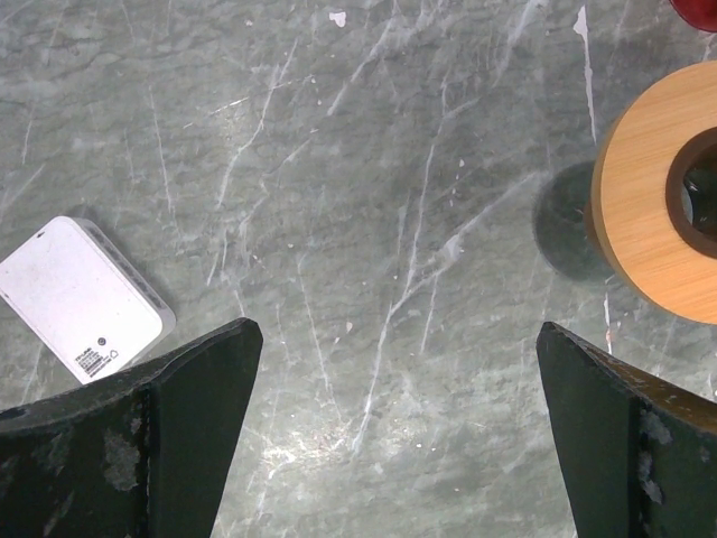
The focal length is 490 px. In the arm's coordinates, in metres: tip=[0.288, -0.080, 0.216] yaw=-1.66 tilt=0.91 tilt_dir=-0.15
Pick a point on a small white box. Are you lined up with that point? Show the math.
Small white box: pixel (82, 296)
Going straight down, the gripper lands at: (387, 300)
Offset right in the image ≈ -0.205 m
Offset up in the image ≈ 0.002 m
Image right, in the arm's axes = (cos(yaw), sin(yaw)) = (cos(-1.66), sin(-1.66)) = (-0.089, -0.996)
Image up, in the arm's axes = (-sin(yaw), cos(yaw)) = (0.996, -0.089)
Move = offset right · image right + offset up · image up = -0.205 · (-0.089, -0.996) + 0.002 · (0.996, -0.089) = (0.020, 0.204) m
Target = tip + move = (0.288, -0.080) + (0.020, 0.204) = (0.308, 0.124) m
Length of the move = √(0.020² + 0.204²) = 0.205 m
Lined up (within 0.02 m)? 0.205 ≥ 0.02, so no
